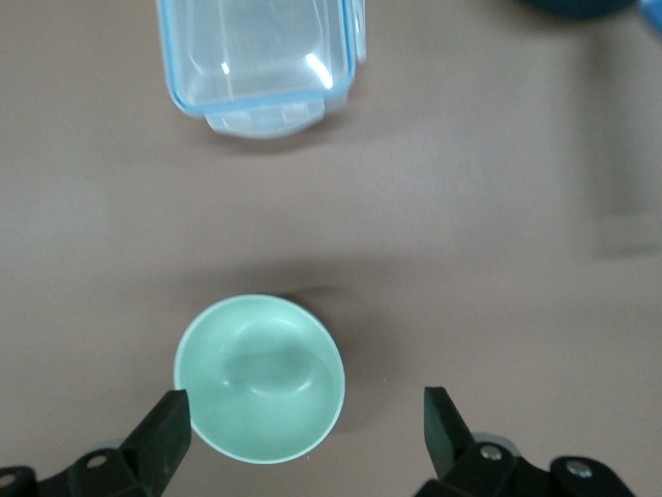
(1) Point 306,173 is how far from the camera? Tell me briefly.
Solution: That's 341 millimetres.
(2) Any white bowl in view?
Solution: No
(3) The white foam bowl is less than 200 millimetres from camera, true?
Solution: I can't answer that: there isn't a white foam bowl in the photo.
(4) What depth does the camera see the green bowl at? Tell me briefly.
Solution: Roughly 352 millimetres from the viewpoint.
